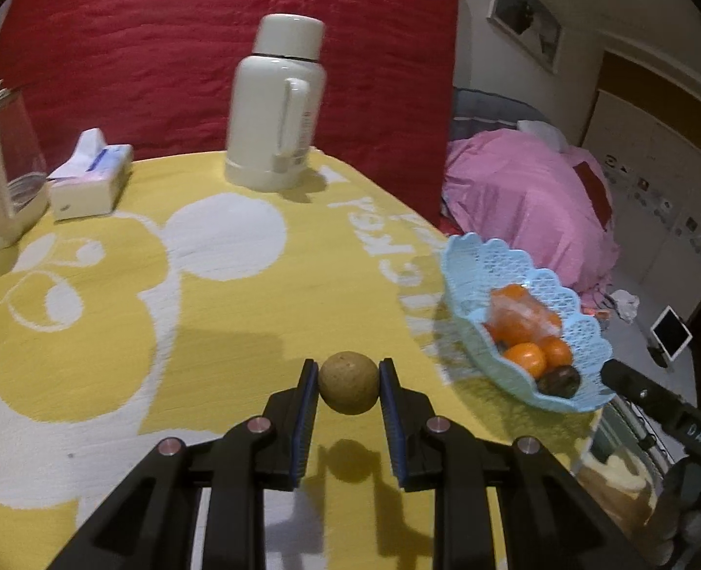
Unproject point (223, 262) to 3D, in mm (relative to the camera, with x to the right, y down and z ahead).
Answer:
(-115, -21, 253)

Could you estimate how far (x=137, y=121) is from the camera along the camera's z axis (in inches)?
22.22

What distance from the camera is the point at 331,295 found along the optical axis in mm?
257

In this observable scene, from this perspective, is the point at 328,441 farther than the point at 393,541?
Yes

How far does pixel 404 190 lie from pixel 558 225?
61.6cm

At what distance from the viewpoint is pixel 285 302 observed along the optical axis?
23.8 cm

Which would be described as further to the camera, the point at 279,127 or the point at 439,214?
the point at 439,214

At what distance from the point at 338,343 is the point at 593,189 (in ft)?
6.545

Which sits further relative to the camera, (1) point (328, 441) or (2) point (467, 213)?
(2) point (467, 213)

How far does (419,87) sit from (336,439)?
1.196 metres

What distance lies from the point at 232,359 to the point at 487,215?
119.7cm

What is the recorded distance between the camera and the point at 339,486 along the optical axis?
5.52 inches

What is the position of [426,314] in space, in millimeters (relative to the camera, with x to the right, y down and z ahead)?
(69, 27, 268)

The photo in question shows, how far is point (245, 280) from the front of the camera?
0.244 m

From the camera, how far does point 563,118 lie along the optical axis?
2127mm

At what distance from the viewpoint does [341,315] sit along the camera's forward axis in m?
0.243

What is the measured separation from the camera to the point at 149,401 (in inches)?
5.70
